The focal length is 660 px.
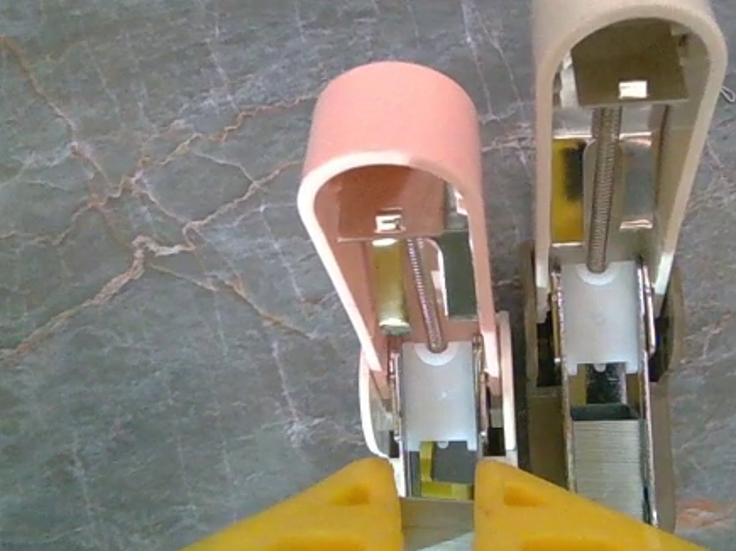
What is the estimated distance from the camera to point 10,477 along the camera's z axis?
0.159 m

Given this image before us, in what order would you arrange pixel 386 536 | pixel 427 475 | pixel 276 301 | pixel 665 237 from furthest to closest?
pixel 276 301
pixel 427 475
pixel 665 237
pixel 386 536

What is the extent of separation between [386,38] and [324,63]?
1.5cm

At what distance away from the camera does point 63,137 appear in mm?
161

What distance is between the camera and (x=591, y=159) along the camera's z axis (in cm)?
9.8

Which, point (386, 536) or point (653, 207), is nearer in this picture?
point (386, 536)

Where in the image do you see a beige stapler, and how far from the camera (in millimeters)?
(623,103), 74 millimeters

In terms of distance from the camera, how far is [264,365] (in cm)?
14.8

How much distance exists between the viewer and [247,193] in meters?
0.151

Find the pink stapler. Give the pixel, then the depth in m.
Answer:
(396, 213), 0.090 m

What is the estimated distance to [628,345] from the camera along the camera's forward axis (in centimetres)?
11.4

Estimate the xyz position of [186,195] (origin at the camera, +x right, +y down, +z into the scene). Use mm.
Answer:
(-40, -18, 154)

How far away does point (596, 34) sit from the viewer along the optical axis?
0.075 m

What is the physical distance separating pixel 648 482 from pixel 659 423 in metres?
0.011

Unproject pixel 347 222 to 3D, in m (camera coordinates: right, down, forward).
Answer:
(-0.003, -0.007, 0.089)

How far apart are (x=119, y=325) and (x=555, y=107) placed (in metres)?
0.114

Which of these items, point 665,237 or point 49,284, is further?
point 49,284

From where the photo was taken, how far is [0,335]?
16.2cm

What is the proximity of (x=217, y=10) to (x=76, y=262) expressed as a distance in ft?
0.217
